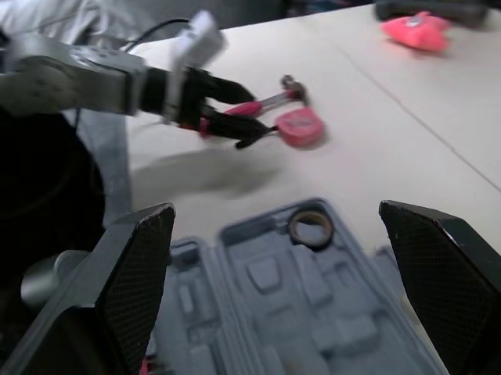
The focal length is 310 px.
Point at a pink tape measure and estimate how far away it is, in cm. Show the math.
Location: (300, 126)
Edge pixels: (281, 136), (319, 119)
Size in the image = √((319 − 281)² + (136 − 119)²) = 42 px
Physical size ≈ 5.7 cm
Depth = focal length × physical size / size in the image = 310 × 5.7 / 42 = 42.1 cm
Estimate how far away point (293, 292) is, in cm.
26.0
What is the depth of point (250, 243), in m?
0.295
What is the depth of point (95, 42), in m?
1.052
